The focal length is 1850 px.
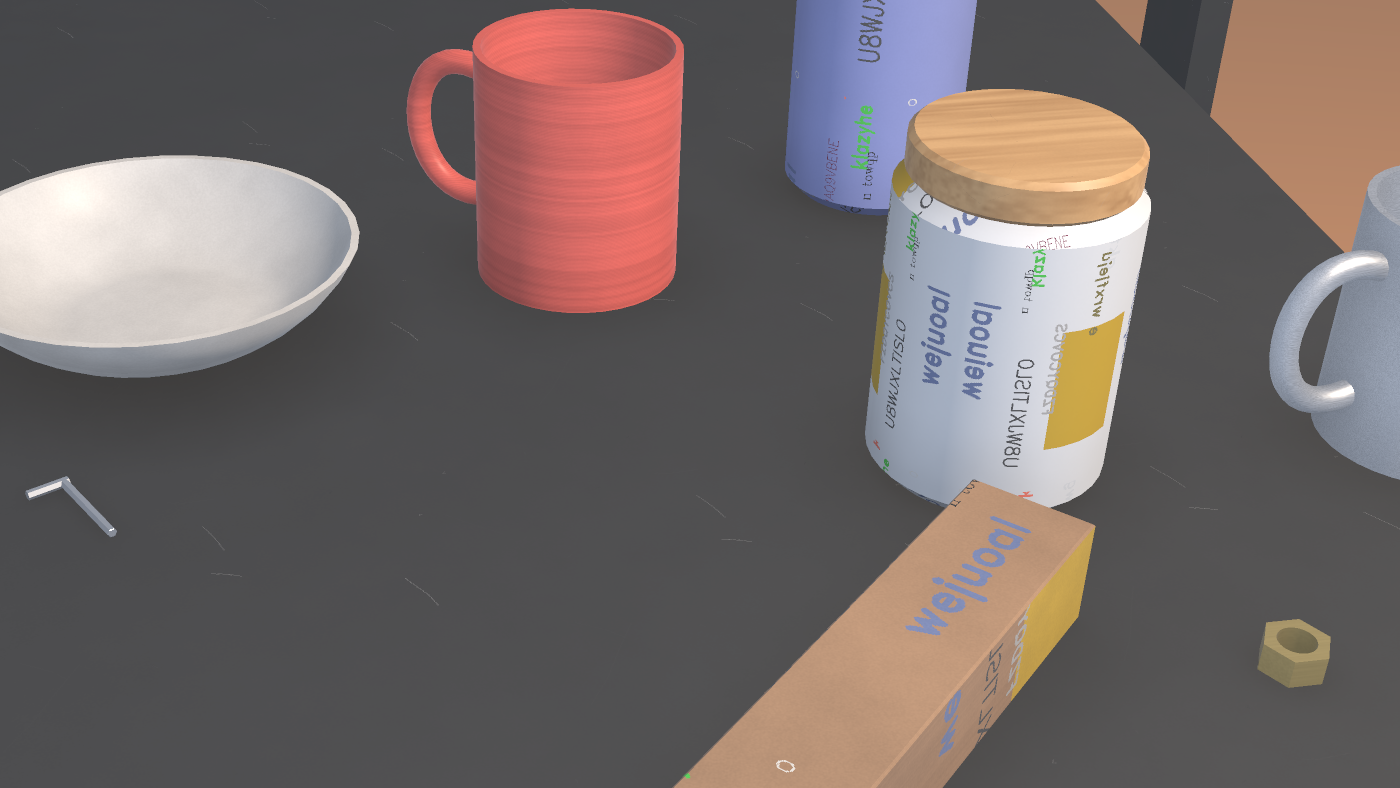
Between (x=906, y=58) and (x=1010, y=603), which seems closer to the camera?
(x=1010, y=603)

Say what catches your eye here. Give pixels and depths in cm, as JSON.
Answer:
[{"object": "bowl", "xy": [164, 262], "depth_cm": 75.0}]

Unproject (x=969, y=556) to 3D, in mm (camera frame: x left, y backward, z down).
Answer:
(-80, -548, 48)

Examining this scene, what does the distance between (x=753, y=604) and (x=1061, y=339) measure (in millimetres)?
129

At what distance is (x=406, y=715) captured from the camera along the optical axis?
1.751ft

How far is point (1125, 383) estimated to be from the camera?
70.9 centimetres

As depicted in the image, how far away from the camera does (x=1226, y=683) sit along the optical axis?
1.840 feet

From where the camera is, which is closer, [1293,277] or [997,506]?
[997,506]

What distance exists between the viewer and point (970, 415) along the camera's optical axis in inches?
23.80

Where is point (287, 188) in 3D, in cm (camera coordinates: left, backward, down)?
(16.8, -75.2, -8.3)

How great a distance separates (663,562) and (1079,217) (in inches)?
6.75

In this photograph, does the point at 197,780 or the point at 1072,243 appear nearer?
the point at 197,780

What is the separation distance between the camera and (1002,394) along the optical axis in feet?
1.961

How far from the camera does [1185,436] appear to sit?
0.678 meters

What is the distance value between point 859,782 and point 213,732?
188 mm

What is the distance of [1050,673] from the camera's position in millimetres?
561

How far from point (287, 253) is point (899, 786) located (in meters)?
0.374

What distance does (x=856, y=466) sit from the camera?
2.141ft
